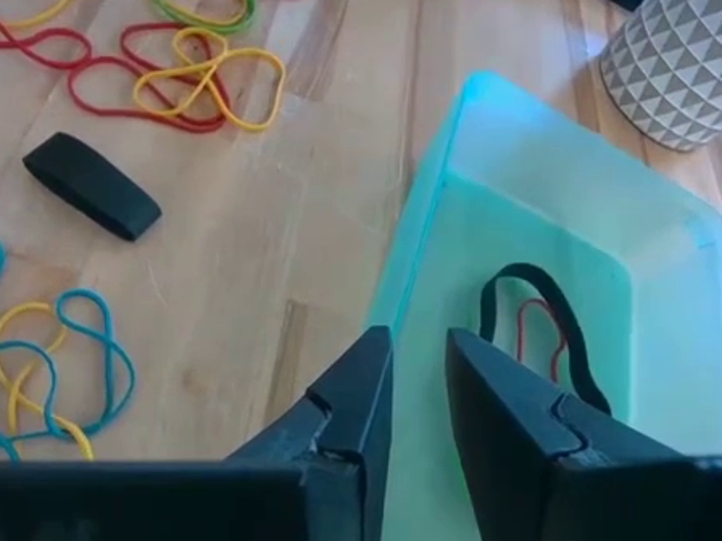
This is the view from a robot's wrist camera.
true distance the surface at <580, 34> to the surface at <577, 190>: 0.228m
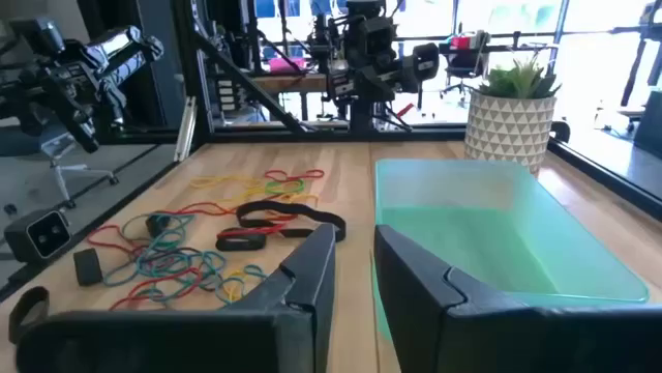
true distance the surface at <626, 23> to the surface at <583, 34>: 0.366m
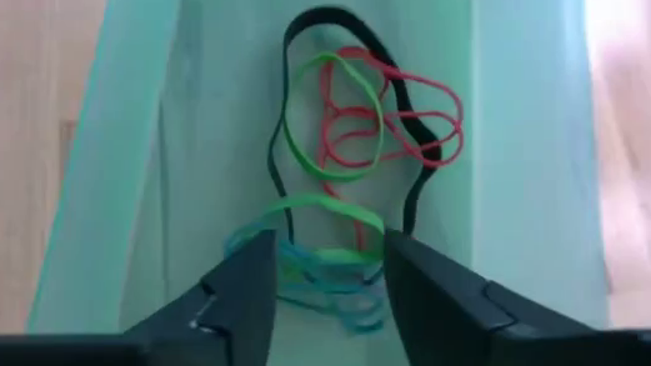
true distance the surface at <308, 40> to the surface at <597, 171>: 0.182m
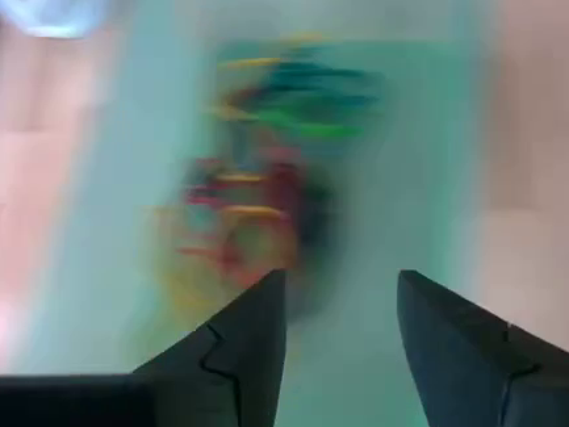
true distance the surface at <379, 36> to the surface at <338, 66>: 0.031m
